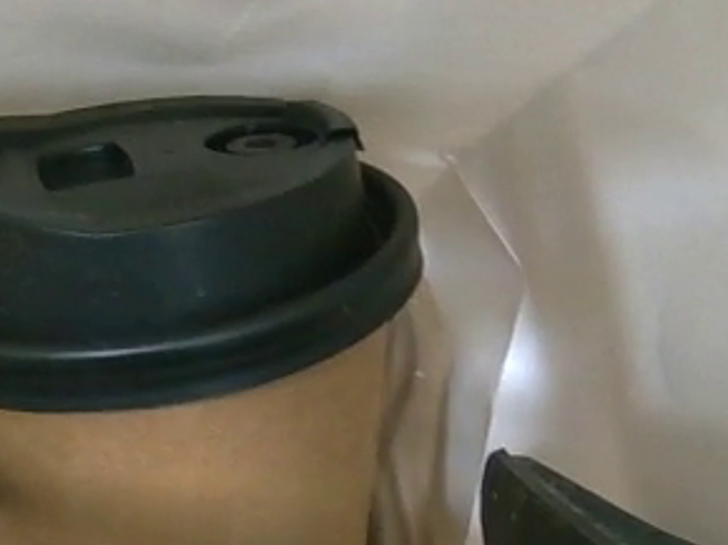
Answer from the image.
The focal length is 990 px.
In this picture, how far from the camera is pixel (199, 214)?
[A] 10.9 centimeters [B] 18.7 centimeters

[A]

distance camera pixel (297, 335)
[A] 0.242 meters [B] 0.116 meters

[B]

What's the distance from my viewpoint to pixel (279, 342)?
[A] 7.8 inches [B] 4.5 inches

[B]

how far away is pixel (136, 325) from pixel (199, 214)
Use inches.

0.6 inches

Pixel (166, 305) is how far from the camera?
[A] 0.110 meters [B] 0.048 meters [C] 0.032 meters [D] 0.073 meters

[A]

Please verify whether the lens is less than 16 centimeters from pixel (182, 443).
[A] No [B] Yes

[B]

